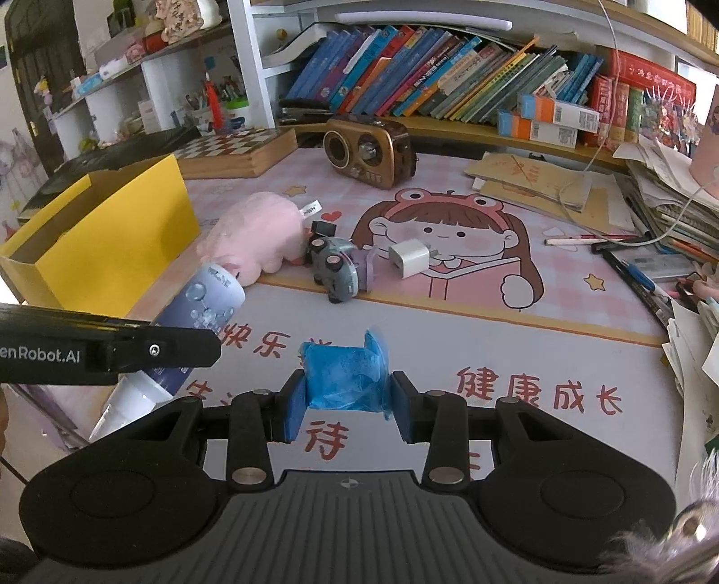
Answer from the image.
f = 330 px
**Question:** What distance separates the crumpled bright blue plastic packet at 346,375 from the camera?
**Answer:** 13.8 centimetres

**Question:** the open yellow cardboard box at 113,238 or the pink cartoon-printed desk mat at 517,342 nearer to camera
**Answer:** The pink cartoon-printed desk mat

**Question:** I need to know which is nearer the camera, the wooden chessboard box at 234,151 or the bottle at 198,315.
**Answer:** The bottle

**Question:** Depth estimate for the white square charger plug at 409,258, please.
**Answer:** 28.9 centimetres

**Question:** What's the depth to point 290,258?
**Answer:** 32.1 centimetres

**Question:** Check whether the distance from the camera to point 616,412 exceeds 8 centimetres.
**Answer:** Yes

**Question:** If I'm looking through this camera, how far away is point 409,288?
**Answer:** 29.5 centimetres

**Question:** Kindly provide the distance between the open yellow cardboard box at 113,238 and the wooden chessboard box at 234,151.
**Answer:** 30.8 centimetres

